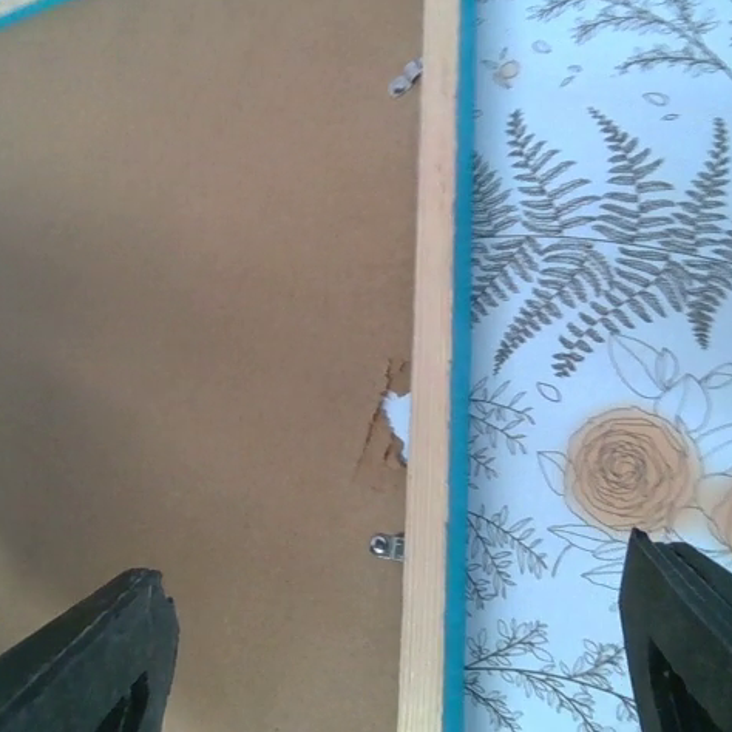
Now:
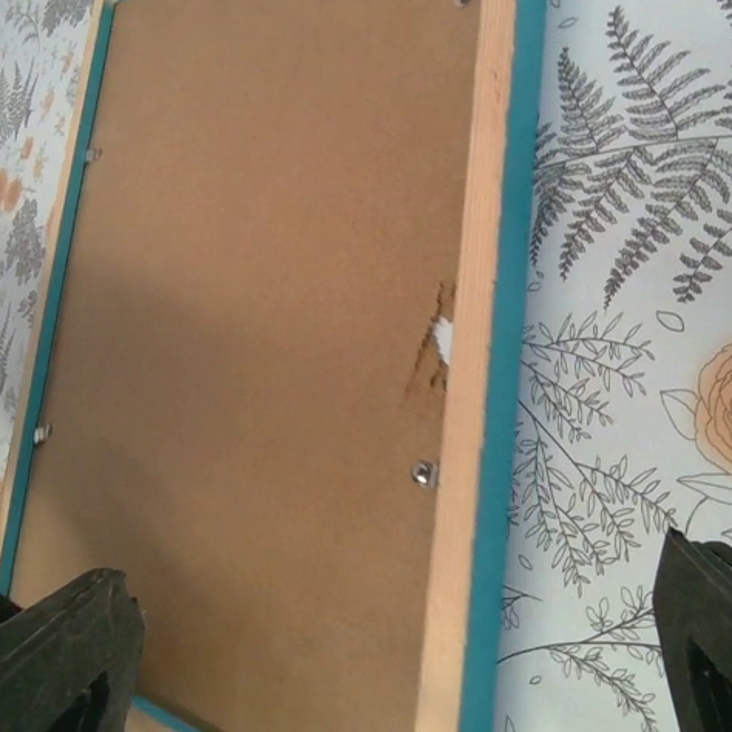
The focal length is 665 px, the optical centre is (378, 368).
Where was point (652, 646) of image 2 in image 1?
[522, 670]
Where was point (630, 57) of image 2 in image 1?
[526, 157]
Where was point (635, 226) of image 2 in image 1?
[523, 305]
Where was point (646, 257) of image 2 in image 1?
[531, 334]
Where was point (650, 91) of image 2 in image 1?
[541, 190]
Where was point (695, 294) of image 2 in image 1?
[570, 371]
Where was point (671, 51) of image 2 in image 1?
[559, 159]
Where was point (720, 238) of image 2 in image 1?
[592, 326]
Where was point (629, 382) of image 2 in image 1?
[512, 441]
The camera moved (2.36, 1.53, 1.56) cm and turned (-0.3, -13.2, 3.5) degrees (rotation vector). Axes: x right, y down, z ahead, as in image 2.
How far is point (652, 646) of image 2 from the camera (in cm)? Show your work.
Same point in image 1: (522, 670)
Lens distortion: small
Without the rotation = (522, 670) rotated by (0.3, 13.2, -3.5) degrees = (714, 676)
Disparity in x = 714 - 652 = 62 px
Pixels from centre = 714 - 378 = 336 px
Depth = (focal length × move right - pixels from centre × move ahead) / disparity = (665 × 2.36 - 336 × 1.56) / 62 = (1569.4 - 524.16) / 62 = 1045.24 / 62 = 16.9 cm
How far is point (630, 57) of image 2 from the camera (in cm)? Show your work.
Same point in image 1: (526, 157)
Lens distortion: small
Without the rotation = (526, 157) rotated by (0.3, 13.2, -3.5) degrees = (684, 122)
Disparity in y = 122 - 57 = 65 px
Pixels from centre = 122 - 368 = -246 px
Depth = (focal length × move down - pixels from centre × move ahead) / disparity = (665 × 1.53 - (-246) × 1.56) / 65 = (1017.45 - (-383.76)) / 65 = 1401.21 / 65 = 21.6 cm
